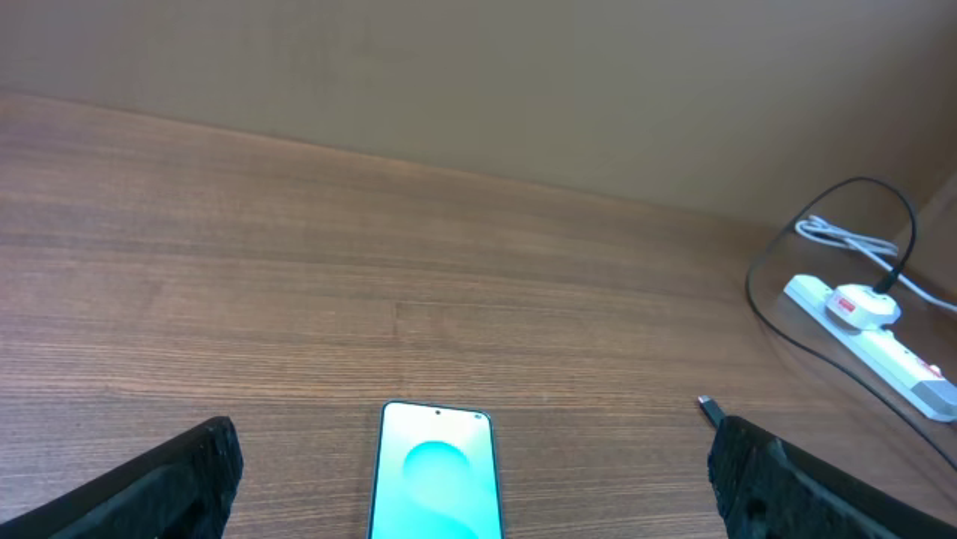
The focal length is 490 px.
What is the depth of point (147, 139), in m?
0.480
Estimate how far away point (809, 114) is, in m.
0.707
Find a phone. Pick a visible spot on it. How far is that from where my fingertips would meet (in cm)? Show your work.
Where the fingertips would meet: pixel (475, 442), depth ≈ 9.5 cm
Phone: pixel (437, 500), depth ≈ 25.3 cm
Ahead = object depth - fingertip depth = 25.3 - 9.5 = 15.8 cm
Right of the fingertips ≈ -2.2 cm
Down from the fingertips ≈ 8.7 cm
Straight-line distance = √(ahead² + right² + down²) = √(15.8² + (-2.2)² + 8.7²) = 18.2 cm
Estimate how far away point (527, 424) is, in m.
0.325
